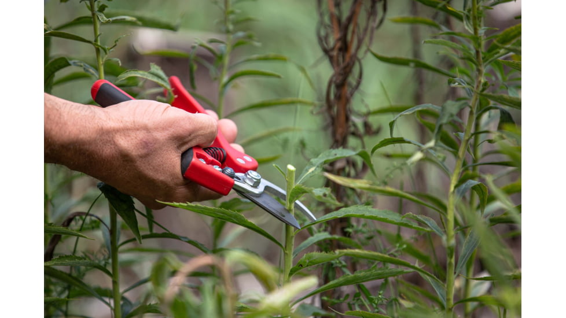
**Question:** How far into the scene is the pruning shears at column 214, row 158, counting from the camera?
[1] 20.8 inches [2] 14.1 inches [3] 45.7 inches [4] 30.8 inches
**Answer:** 1

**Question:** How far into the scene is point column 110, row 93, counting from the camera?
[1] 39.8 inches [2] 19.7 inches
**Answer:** 2

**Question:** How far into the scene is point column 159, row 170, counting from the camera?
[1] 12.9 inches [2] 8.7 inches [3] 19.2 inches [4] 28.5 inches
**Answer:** 3

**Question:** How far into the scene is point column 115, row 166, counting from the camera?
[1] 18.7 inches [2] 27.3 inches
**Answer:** 1

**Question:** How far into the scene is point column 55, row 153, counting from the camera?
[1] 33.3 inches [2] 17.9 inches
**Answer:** 2

